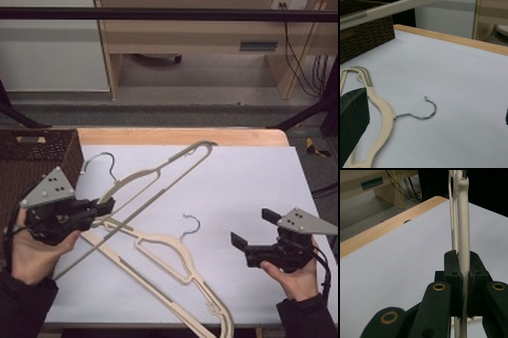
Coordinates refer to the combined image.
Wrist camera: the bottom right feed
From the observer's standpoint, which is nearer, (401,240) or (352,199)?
(401,240)

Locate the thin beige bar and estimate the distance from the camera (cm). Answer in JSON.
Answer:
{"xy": [462, 240], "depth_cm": 8.2}

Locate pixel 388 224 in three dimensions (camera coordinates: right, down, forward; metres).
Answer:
(-0.131, -0.108, 0.584)

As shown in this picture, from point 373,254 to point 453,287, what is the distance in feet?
1.328

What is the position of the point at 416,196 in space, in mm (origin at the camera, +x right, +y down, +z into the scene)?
(-98, -746, 1988)

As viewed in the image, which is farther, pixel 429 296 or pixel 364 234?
pixel 364 234

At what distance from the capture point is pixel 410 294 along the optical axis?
350 mm

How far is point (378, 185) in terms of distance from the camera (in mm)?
1522

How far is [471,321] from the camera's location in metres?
0.292

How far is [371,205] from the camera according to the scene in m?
1.943

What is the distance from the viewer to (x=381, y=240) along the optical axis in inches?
19.33

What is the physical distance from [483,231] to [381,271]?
1.115ft

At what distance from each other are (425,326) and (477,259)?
0.188ft

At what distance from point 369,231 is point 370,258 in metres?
0.155

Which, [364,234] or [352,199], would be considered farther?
[352,199]

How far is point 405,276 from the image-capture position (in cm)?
38.7

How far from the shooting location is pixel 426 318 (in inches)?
2.10

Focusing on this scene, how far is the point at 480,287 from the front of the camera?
7.6cm
